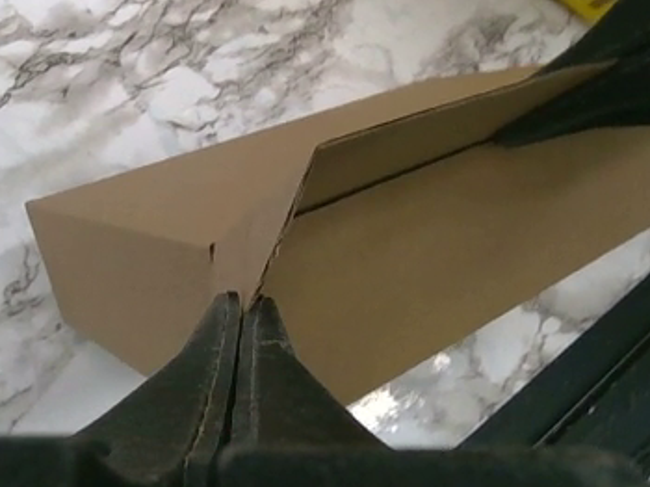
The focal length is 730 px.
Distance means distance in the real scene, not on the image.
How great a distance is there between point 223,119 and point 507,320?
0.711ft

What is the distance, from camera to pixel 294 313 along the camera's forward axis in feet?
0.63

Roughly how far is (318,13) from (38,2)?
0.581 feet

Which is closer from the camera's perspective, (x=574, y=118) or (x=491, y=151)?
(x=574, y=118)

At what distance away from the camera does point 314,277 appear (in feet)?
0.65

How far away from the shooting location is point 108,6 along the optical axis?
1.365ft

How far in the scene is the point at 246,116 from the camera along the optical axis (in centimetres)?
43.3

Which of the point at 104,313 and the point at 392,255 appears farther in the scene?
the point at 104,313

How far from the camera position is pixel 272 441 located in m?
0.08

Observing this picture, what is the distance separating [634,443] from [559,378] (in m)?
0.07

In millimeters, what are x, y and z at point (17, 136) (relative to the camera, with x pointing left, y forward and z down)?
(163, 374, -57)

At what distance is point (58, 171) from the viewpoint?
0.38m

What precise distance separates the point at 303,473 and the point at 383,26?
490 mm

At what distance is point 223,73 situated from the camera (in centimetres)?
43.5

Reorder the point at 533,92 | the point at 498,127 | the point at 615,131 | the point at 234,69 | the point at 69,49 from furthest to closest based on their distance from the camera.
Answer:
the point at 234,69, the point at 69,49, the point at 615,131, the point at 498,127, the point at 533,92

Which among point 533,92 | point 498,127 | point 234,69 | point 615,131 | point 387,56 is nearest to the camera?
point 533,92

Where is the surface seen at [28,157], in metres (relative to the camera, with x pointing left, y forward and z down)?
(0.157, 0.373, -0.046)

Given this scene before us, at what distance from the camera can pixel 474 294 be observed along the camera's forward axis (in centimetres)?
23.5

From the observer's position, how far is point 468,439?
434 millimetres

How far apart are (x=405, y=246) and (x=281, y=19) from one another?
29.0 cm

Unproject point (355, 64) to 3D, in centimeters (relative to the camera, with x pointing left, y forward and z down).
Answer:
(-2.0, 47.6, -11.8)

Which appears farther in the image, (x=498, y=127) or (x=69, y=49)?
(x=69, y=49)

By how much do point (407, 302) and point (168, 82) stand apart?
257 mm
